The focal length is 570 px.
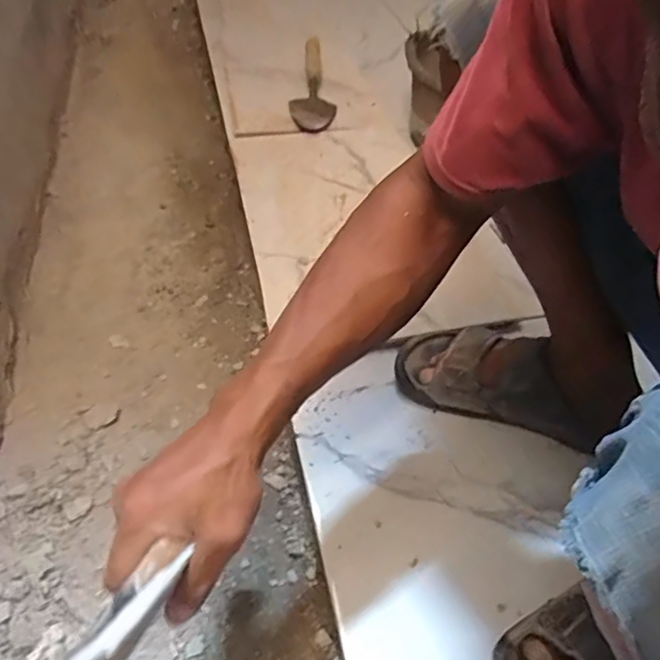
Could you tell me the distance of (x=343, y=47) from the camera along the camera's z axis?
142.0 centimetres

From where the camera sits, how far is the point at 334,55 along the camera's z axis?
1.38 m

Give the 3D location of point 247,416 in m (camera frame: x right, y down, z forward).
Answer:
(-0.050, 0.053, 0.344)

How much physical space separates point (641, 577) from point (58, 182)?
3.141 ft

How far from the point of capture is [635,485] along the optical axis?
0.19 metres

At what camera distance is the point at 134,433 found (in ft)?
2.05

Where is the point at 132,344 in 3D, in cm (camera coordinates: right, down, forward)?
(-24.8, 1.8, 71.2)

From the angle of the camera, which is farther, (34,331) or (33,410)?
(34,331)

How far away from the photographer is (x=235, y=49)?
1.30 meters

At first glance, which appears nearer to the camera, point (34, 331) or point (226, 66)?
point (34, 331)

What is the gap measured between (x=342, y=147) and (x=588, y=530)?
899 mm

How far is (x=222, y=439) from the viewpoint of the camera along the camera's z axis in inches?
13.18

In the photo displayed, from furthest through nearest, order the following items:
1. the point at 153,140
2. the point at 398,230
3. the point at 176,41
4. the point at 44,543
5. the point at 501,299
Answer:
the point at 176,41
the point at 153,140
the point at 501,299
the point at 44,543
the point at 398,230

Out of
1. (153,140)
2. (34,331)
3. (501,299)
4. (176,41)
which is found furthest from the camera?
(176,41)

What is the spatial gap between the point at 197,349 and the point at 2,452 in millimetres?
240

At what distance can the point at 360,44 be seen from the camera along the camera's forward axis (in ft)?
4.71

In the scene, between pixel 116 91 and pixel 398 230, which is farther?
pixel 116 91

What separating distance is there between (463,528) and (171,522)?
1.085ft

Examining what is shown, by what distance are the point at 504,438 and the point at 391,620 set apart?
227 mm

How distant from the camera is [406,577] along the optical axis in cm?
51.1

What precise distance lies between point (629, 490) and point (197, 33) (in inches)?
60.25

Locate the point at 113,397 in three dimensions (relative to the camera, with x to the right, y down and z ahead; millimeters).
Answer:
(-249, 77, 654)

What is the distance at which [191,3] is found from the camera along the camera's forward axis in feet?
5.14
